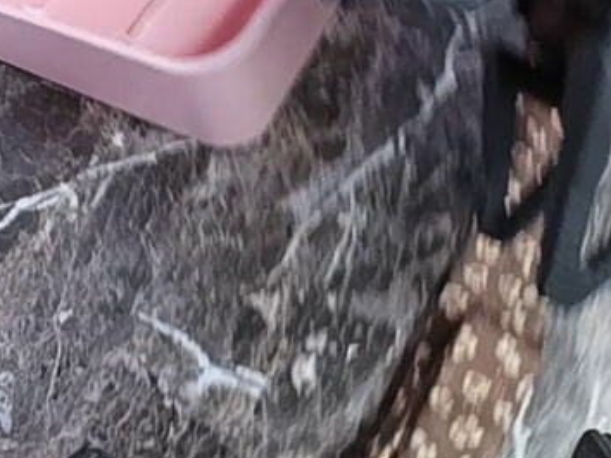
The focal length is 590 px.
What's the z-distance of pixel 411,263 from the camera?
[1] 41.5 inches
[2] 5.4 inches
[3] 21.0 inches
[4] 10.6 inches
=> 4
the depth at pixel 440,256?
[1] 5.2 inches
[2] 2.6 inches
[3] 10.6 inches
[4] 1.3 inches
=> 3
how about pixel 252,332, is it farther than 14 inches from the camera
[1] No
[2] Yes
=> 1
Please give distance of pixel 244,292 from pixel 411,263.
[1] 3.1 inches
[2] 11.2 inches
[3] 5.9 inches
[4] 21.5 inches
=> 1
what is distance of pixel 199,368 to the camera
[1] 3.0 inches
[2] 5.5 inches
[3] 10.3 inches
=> 3
